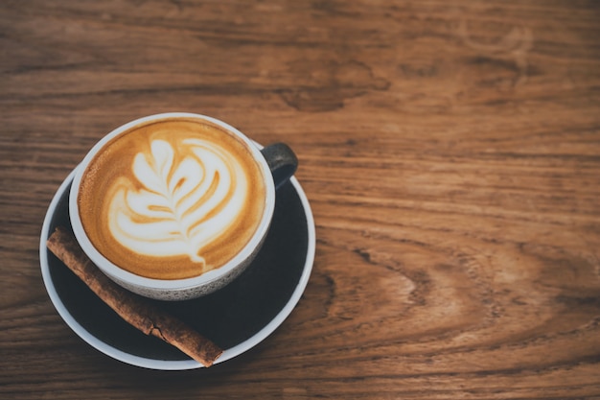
Q: Less than 30 centimetres between the lens and the saucer?
(A) Yes (B) No
A: B
Q: what is distance between the coffee cup @ column 176, row 202 and the saucer @ column 202, row 314
(A) 11 centimetres (B) 6 centimetres (C) 20 centimetres (D) 37 centimetres
A: B
Q: Can you tell how far the white ceramic cup @ column 209, row 279 is from the camera?
(A) 76 centimetres (B) 159 centimetres (C) 36 centimetres (D) 333 centimetres
A: C
Q: What depth would a depth sensor at the camera report for the cinnamon stick?
(A) 66 centimetres (B) 38 centimetres (C) 113 centimetres (D) 194 centimetres
A: B
Q: What depth would a depth sensor at the camera report for the coffee cup @ column 176, row 202?
(A) 122 centimetres (B) 22 centimetres (C) 69 centimetres (D) 39 centimetres
A: D
Q: Work out how far the surface at column 122, row 56 is from the camera's viewpoint.
(A) 50 centimetres (B) 96 centimetres
A: A
Q: Guess how far the surface at column 160, row 125 is from the lens.
(A) 40 centimetres (B) 114 centimetres (C) 57 centimetres (D) 80 centimetres
A: A
Q: What's the as-the-crow-flies distance from the cinnamon stick @ column 131, row 303 to the white ceramic cup @ column 209, row 279?
(A) 5 centimetres (B) 3 centimetres
A: A
